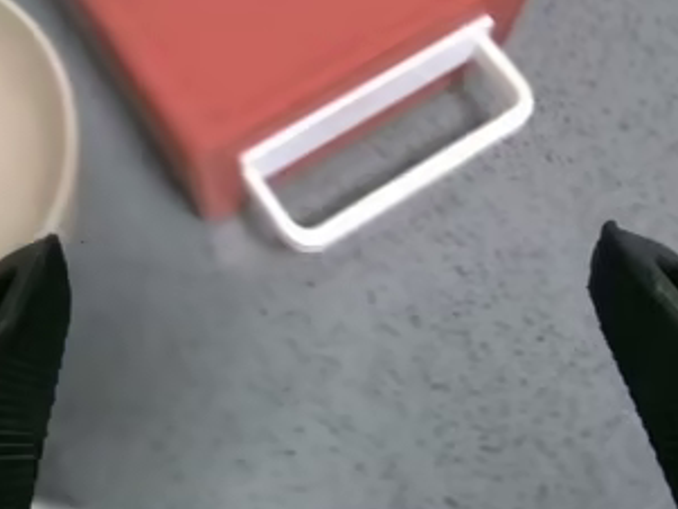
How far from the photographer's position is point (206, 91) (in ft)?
1.08

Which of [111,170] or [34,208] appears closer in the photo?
[34,208]

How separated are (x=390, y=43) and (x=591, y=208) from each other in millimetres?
153

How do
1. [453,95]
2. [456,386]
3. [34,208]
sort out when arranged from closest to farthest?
[34,208] < [456,386] < [453,95]

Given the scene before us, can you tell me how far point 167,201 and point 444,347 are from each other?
166 millimetres

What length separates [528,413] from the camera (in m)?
0.37

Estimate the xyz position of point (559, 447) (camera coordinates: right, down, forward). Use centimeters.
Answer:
(10.8, 9.5, 36.6)

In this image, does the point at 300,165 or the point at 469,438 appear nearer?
the point at 469,438

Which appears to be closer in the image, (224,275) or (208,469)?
(208,469)

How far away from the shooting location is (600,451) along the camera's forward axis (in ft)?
1.20

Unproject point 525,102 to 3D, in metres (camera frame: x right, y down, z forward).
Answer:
(0.093, -0.076, 0.378)

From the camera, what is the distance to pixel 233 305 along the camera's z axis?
14.71 inches

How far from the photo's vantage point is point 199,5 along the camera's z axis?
34.8cm

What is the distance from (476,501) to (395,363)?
0.250ft

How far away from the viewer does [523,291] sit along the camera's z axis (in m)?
0.39

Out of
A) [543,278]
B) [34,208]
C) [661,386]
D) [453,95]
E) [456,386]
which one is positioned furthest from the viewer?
[453,95]

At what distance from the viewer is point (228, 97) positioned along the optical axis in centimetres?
32.9

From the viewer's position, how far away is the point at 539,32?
0.45m

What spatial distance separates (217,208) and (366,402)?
0.12 meters

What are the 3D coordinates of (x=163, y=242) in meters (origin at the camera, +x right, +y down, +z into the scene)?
(-0.094, -0.007, 0.382)

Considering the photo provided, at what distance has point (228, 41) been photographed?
0.34m

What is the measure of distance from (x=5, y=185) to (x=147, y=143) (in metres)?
0.08

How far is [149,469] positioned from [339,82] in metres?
0.20
